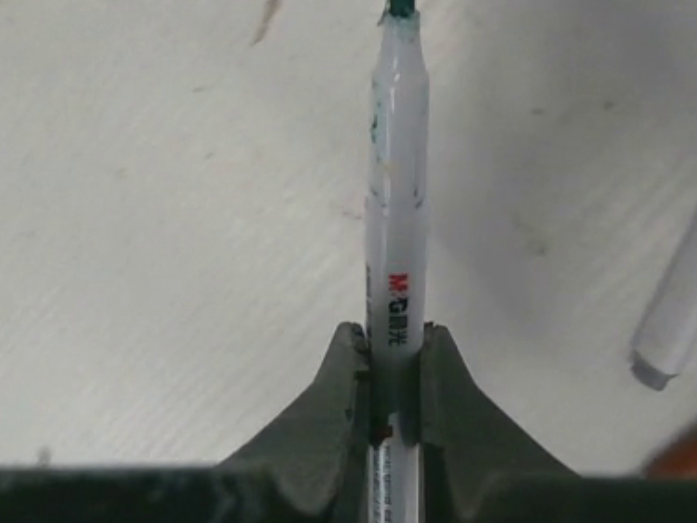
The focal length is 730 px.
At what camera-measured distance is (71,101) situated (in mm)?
200

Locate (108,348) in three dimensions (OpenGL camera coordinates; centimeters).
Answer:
(-7.1, -2.6, -22.2)

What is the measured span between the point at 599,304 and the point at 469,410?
0.331ft

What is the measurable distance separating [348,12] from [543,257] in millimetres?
78

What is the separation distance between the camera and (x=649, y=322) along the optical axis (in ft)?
0.587

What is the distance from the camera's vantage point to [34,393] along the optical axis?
0.233 meters

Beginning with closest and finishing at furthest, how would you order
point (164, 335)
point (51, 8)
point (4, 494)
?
point (4, 494) < point (51, 8) < point (164, 335)

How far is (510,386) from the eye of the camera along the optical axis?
19.6 centimetres

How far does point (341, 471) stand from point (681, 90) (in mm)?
133

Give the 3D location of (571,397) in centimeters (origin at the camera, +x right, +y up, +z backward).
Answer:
(6.1, -3.7, -19.4)

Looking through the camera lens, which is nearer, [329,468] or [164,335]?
[329,468]

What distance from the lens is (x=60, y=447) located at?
238 millimetres

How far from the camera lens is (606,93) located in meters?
0.168

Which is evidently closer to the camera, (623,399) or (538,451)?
(538,451)

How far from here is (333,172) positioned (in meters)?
0.189

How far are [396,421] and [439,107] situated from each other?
0.274ft

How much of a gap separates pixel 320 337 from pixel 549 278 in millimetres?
65

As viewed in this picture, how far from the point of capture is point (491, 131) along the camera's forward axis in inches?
6.97

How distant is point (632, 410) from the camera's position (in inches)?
7.50

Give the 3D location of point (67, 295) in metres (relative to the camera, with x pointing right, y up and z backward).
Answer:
(-0.082, -0.010, -0.219)

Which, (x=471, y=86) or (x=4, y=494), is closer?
(x=4, y=494)

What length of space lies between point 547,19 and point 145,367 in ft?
0.489

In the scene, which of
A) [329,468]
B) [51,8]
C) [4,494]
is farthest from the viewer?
[51,8]
